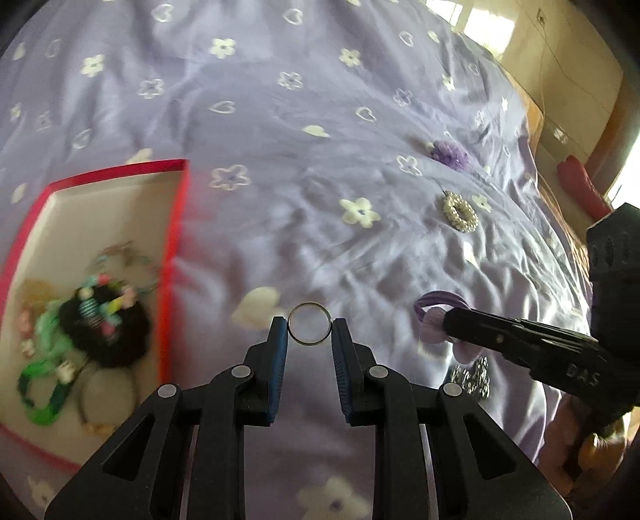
how far away is the purple pompom at pixel (452, 154) from the camera in this shot
(in centimeters) Roughly is fine. Use a full sentence.
The image puts the purple pompom at pixel (452, 154) at a depth of 35 cm.
The red-rimmed white cardboard box at pixel (175, 223) — depth? (in centimeters) Roughly is fine. Use a full sentence.
Seen from the camera, the red-rimmed white cardboard box at pixel (175, 223) lies at a depth of 19 cm.
Please compute the straight-line distance between the point at (421, 276) and the red-rimmed white cardboard box at pixel (175, 223). (in centimeters) Roughly is fine. Use a full sentence.
distance from the point at (421, 276) to the red-rimmed white cardboard box at pixel (175, 223) is roughly 22 cm
between the bed at pixel (303, 119) and the point at (371, 373) which is further from camera
Use a full sentence.
Comparing the point at (371, 373) and the bed at pixel (303, 119), the more distant object is the bed at pixel (303, 119).
